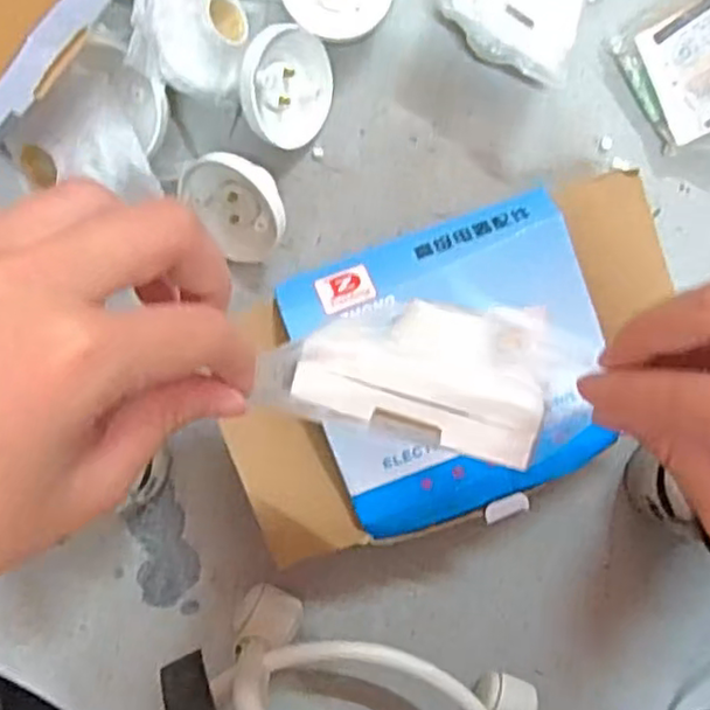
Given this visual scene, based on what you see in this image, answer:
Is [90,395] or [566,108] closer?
[90,395]

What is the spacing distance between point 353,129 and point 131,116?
0.515ft

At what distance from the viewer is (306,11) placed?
1.785 ft

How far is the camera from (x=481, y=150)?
0.576m

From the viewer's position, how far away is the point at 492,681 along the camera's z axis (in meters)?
0.567

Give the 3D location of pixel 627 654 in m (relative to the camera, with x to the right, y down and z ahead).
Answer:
(0.223, 0.246, 0.601)

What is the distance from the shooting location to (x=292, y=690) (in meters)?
0.586

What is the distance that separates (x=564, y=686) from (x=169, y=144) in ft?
1.670

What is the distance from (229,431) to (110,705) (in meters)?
0.264

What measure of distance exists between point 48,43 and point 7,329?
260 mm

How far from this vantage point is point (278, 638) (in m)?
0.536

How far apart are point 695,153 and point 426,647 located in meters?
0.436

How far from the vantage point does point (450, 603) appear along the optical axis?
593 mm

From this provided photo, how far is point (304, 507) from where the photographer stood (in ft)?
1.577

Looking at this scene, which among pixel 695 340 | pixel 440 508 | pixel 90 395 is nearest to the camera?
pixel 90 395

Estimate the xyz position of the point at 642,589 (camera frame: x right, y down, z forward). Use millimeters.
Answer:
(233, 191, 598)

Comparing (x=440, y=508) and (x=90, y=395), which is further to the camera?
(x=440, y=508)

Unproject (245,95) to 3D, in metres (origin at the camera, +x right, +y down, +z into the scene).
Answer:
(-0.072, -0.171, 0.523)

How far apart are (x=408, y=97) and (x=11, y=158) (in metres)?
0.277

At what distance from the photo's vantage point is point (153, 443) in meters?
0.199

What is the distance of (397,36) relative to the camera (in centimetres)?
57.4

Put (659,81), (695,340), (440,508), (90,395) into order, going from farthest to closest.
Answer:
(659,81)
(440,508)
(695,340)
(90,395)

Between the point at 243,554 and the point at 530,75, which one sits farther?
the point at 243,554
